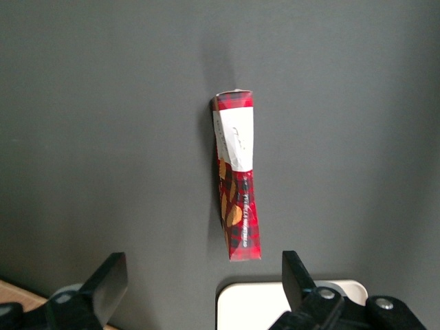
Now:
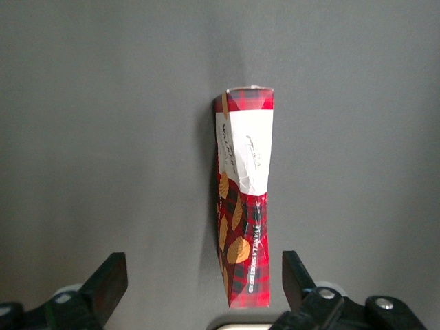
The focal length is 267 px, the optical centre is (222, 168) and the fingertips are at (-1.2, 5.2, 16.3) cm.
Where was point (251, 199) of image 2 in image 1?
[240, 175]
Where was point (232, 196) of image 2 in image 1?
[228, 176]
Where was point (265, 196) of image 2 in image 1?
[250, 172]
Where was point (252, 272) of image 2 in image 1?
[245, 231]
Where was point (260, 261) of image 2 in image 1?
[250, 222]
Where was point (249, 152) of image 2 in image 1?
[236, 140]
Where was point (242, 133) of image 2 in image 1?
[230, 125]
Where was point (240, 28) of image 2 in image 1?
[228, 41]
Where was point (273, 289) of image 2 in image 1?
[263, 245]
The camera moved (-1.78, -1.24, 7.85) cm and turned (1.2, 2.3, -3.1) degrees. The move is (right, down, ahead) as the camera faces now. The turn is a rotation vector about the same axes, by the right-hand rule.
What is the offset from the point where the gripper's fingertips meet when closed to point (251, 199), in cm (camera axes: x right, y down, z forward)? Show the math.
Match in image 1: (240, 175)
Lens distortion: small
Without the rotation = (240, 175) rotated by (-1.2, -2.3, 3.1) degrees = (229, 181)
Disparity in x = 229 - 251 = -22 px
Pixels from centre = 229 - 222 = 7 px
Depth = (focal length * move right - pixels from centre * move ahead) / disparity = (267 * (-1.78) - 7 * 7.85) / (-22) = (-475.26 - 54.95) / (-22) = -530.21 / (-22) = 24.1 cm
Right of the camera = (x - centre x) * depth / focal length = (251 - 222) * 24.1 / 267 = 2.6 cm
Down from the camera = (y - centre y) * depth / focal length = (199 - 168) * 24.1 / 267 = 2.8 cm
Offset = (right, down, depth) - fingertips = (2.6, 2.8, 24.1) - (-1.2, 5.2, 16.3) = (3.8, -2.4, 7.8) cm
Between the fingers? no
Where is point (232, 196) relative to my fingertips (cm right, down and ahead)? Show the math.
Match in image 1: (228, 176)
Lens distortion: small, but there's too little parallax to triangulate reliably
Estimated depth ~ 28.8 cm
Right of the camera = (x - centre x) * depth / focal length = (232 - 222) * 28.8 / 267 = 1.1 cm
Down from the camera = (y - centre y) * depth / focal length = (196 - 168) * 28.8 / 267 = 3.0 cm
Offset = (right, down, depth) - fingertips = (1.1, 3.0, 28.8) - (-1.2, 5.2, 16.3) = (2.3, -2.2, 12.5) cm
Between the fingers? no
